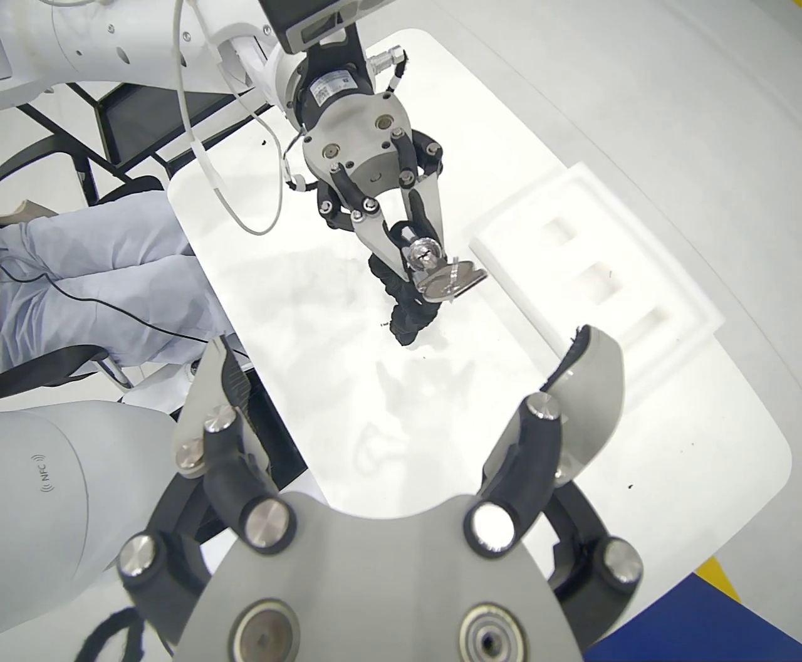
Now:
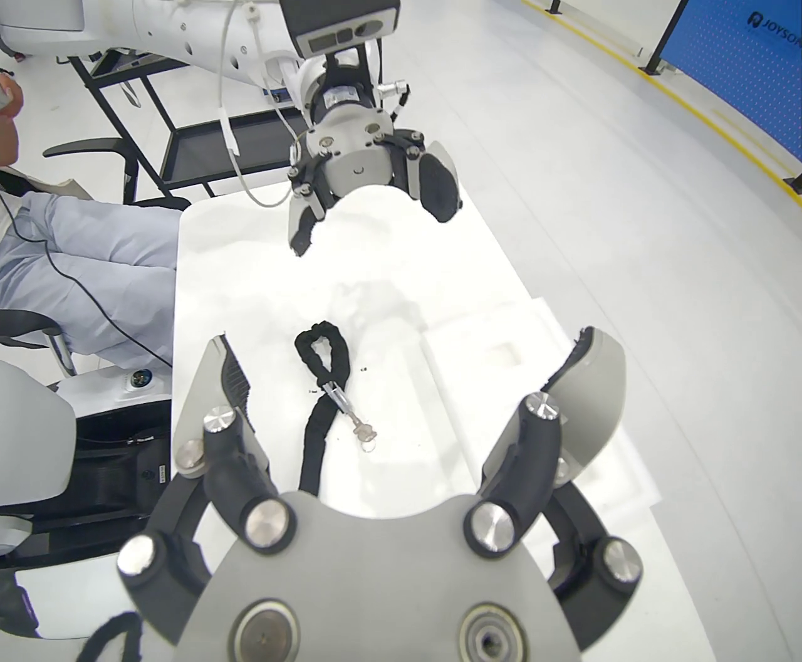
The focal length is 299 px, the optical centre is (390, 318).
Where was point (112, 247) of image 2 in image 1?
[110, 254]
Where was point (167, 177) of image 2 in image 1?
[116, 159]
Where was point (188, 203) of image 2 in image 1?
[155, 179]
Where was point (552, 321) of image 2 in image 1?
[595, 182]
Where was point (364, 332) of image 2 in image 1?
hidden
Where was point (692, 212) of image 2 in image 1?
[679, 25]
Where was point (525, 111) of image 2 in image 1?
out of view
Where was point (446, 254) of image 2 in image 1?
[463, 144]
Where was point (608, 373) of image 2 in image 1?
on the gripper
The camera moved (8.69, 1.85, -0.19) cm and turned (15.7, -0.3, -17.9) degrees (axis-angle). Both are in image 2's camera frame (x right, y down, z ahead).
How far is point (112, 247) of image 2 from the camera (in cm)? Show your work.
In image 1: (110, 254)
Lens distortion: too large to triangulate
Depth by eye ≈ 65.6 cm
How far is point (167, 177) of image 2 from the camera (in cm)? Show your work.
In image 1: (116, 159)
Lens distortion: too large to triangulate
Depth by eye ≈ 98.4 cm
